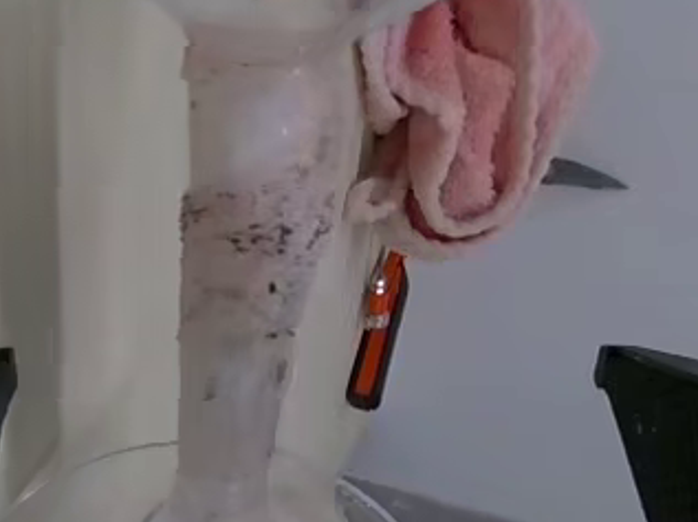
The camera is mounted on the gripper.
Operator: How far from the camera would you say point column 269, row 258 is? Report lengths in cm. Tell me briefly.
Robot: Measured from the camera, point column 269, row 258 is 9.8 centimeters away.
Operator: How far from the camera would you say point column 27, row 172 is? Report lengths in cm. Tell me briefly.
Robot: Measured from the camera, point column 27, row 172 is 12.6 centimeters away.
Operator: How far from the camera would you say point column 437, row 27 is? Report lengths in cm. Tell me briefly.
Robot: Measured from the camera, point column 437, row 27 is 38.9 centimeters away.
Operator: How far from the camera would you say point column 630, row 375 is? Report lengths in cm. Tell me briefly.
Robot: Measured from the camera, point column 630, row 375 is 10.5 centimeters away.
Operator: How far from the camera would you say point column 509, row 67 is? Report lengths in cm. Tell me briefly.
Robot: Measured from the camera, point column 509, row 67 is 38.4 centimeters away.
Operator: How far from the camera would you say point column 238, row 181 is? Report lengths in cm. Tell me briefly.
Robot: Measured from the camera, point column 238, row 181 is 9.9 centimeters away.
